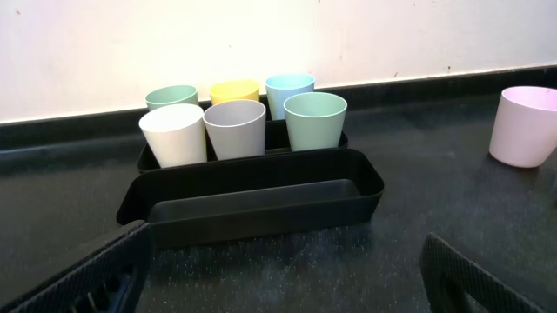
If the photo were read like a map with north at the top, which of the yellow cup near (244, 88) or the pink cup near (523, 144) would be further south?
the pink cup

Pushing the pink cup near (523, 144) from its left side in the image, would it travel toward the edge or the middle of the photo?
the edge

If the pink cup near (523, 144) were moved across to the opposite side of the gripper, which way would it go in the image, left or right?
left

